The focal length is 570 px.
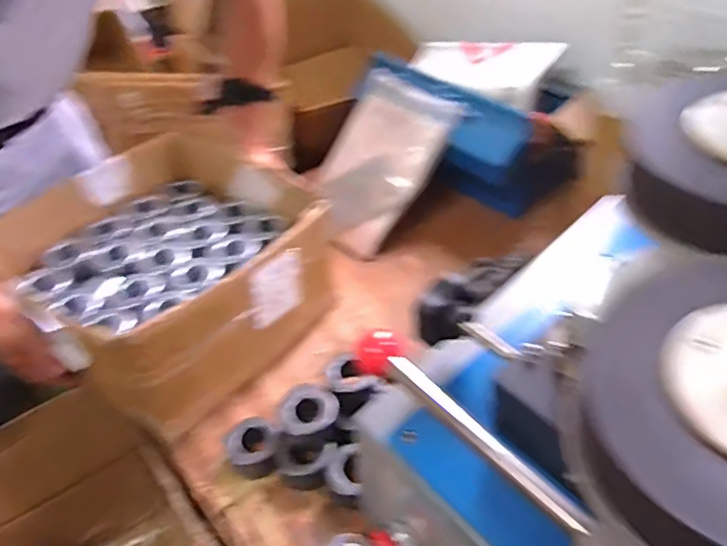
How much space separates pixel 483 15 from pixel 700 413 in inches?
50.64

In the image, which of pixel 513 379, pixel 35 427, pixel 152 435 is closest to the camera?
pixel 513 379

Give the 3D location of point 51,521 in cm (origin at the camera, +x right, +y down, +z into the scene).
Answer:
(-45.7, 36.5, 86.3)

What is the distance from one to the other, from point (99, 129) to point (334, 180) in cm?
36.9

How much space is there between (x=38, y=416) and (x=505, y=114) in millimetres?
767

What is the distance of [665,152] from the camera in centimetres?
31.2

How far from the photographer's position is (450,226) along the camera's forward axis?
97.3cm

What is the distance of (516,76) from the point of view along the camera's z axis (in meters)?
0.931

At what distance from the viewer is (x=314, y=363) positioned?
781 mm

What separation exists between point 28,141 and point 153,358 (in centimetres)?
39.2

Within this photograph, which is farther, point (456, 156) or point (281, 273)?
point (456, 156)

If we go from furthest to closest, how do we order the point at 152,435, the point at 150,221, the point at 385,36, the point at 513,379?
1. the point at 385,36
2. the point at 150,221
3. the point at 152,435
4. the point at 513,379

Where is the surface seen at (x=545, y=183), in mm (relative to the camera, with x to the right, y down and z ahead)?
(306, -150, 942)

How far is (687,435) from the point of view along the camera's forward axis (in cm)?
19.2

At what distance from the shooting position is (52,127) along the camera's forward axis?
0.841m

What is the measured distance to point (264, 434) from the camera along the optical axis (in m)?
0.656

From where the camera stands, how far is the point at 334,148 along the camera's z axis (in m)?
1.009

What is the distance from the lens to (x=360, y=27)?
4.628ft

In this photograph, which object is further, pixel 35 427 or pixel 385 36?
pixel 385 36

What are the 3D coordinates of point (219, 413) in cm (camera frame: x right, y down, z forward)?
(-17.7, 17.4, 71.6)

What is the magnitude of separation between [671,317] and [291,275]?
21.10 inches

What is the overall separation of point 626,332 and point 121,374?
0.529 m

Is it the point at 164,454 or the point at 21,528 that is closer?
the point at 164,454
